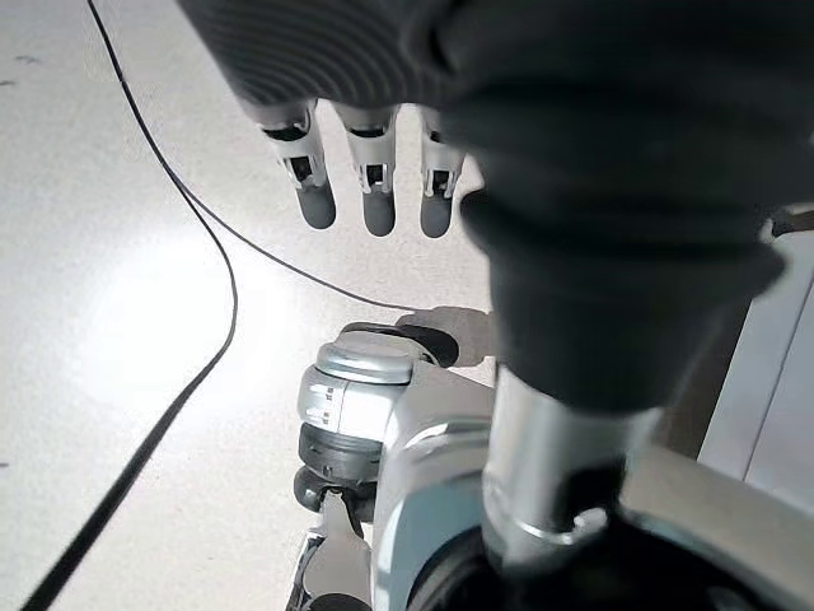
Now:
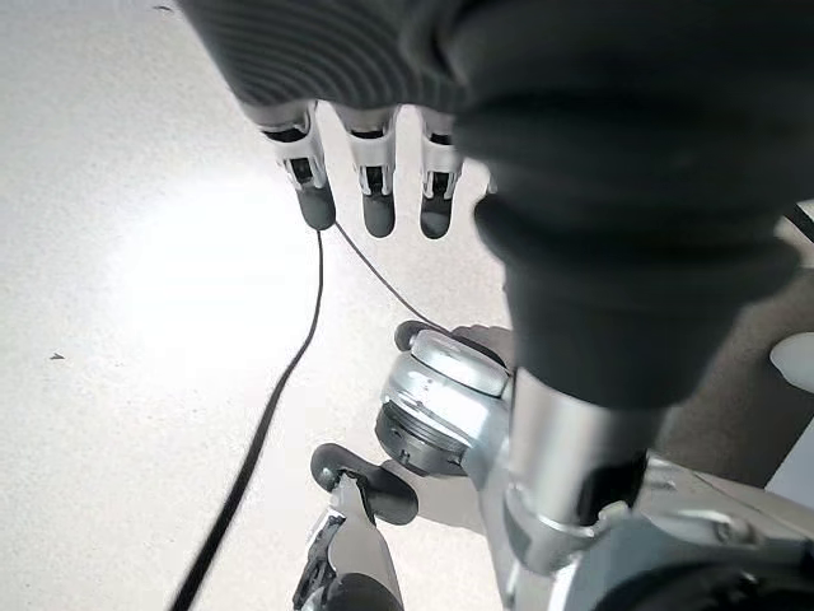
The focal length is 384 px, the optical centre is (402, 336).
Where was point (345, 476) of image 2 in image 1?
[329, 493]
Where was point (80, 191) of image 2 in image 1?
out of view
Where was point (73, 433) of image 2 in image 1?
[46, 534]
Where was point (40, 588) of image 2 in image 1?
out of view
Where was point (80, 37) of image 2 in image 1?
out of view
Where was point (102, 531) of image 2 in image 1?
out of view
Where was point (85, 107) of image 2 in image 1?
out of view
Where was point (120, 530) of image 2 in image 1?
out of view
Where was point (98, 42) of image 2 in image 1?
out of view
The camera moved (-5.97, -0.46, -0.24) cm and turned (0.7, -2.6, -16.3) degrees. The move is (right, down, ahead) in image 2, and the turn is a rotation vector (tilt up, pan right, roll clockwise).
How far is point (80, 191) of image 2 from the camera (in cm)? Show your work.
Same point in image 1: out of view, so can't triangulate
Estimated depth ≈ 57.9 cm
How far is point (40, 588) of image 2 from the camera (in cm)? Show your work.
Same point in image 1: out of view, so can't triangulate
Estimated depth ≈ 63.1 cm
